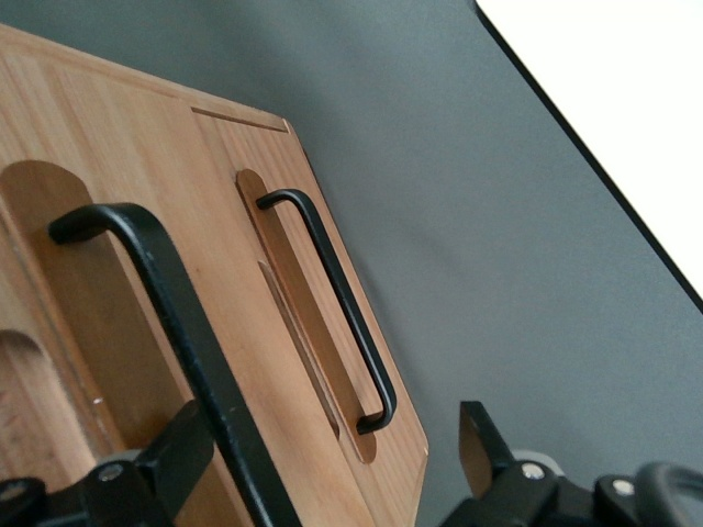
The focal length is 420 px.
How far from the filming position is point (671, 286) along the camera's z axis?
1.077 feet

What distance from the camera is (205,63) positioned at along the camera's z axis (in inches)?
15.92

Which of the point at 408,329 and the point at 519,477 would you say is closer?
the point at 519,477

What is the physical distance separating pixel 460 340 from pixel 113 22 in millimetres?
465

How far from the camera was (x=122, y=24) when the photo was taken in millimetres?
421

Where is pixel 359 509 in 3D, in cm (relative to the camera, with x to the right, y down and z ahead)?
(0.2, 14.5, 24.7)

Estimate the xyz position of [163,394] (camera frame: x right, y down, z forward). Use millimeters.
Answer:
(-68, 46, 148)

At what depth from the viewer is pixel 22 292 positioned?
11.9 centimetres

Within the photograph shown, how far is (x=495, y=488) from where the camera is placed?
8.8cm

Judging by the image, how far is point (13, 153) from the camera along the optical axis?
5.31 inches

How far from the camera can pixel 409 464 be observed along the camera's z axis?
343 millimetres

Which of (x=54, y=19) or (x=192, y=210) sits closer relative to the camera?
(x=192, y=210)

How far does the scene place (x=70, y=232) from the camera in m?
0.13

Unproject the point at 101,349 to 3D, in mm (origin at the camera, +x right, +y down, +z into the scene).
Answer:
(-81, 27, 134)

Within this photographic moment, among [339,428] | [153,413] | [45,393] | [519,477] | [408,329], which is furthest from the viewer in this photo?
[408,329]

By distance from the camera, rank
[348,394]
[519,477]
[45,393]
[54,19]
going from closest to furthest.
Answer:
[519,477]
[45,393]
[348,394]
[54,19]

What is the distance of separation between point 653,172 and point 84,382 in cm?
37.6

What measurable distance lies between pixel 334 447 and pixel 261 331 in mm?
83

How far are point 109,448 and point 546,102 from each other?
353 millimetres

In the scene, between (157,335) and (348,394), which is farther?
(348,394)

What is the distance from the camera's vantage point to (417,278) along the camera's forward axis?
1.263 ft

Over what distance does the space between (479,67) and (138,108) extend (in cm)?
25.8

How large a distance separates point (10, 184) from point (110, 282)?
0.04m
